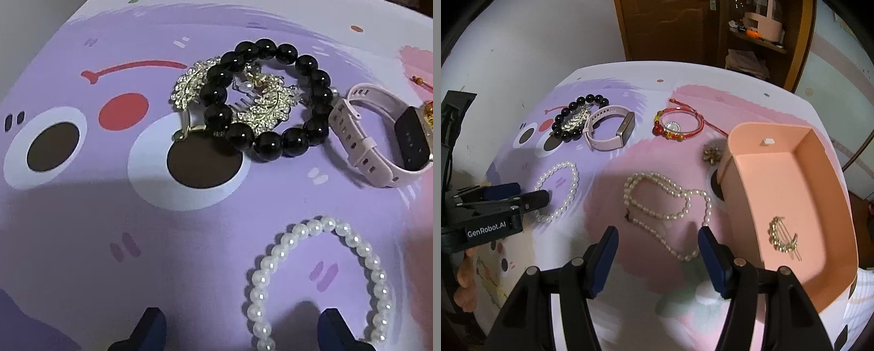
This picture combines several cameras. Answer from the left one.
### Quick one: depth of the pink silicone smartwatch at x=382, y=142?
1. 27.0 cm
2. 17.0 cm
2

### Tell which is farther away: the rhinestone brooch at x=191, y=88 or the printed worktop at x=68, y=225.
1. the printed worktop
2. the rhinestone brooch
2

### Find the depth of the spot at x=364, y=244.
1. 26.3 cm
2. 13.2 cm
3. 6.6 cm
2

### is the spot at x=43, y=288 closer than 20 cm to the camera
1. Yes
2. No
1

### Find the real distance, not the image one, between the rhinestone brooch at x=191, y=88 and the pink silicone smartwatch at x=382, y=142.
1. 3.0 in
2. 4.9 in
2

